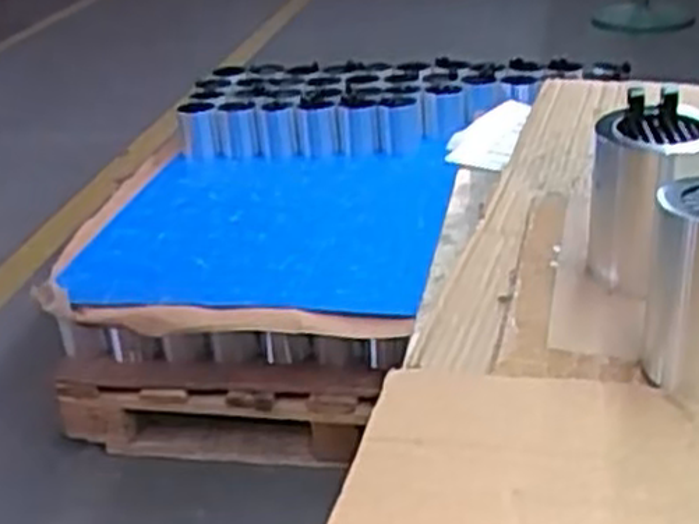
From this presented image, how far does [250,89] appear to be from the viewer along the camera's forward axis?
93.75 inches

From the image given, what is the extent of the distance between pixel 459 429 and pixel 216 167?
1.880m

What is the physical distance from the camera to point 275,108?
88.59 inches

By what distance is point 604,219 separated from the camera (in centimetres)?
69.9

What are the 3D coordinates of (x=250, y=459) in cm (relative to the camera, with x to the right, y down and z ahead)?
(-17.3, 34.6, 176.1)

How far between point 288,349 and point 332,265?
19.2 cm

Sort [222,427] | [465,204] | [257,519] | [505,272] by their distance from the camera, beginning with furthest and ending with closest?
[222,427], [257,519], [465,204], [505,272]

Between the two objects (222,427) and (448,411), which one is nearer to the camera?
(448,411)

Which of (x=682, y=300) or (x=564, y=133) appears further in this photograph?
(x=564, y=133)

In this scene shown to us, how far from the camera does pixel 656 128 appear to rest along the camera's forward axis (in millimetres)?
678

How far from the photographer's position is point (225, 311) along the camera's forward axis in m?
1.650

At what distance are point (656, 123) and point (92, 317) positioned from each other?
1208mm

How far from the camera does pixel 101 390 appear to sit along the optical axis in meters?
1.768

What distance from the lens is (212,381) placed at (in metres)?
1.718

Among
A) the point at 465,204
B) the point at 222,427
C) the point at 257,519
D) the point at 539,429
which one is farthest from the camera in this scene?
the point at 222,427

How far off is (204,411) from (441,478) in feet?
4.138

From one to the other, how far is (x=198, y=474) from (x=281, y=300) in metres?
0.337

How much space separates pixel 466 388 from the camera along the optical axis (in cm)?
59.4

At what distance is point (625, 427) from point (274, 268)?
4.101 feet

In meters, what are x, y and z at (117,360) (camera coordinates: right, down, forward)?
(-0.419, 0.178, 1.830)

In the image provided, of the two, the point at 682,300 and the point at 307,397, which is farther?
the point at 307,397

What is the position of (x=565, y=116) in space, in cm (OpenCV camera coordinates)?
(21.6, -14.6, 99.0)

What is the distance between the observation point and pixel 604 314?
0.669 m
